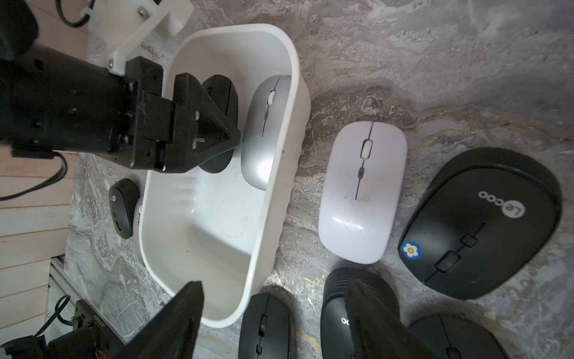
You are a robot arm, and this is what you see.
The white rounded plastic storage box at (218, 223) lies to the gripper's left.
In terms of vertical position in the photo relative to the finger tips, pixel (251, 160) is further up.
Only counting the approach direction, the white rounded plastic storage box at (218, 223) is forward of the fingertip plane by 14.5 cm.
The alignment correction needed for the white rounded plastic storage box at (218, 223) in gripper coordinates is 7.6 cm left and 7.8 cm down.
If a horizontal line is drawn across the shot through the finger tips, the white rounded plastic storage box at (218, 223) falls above it.
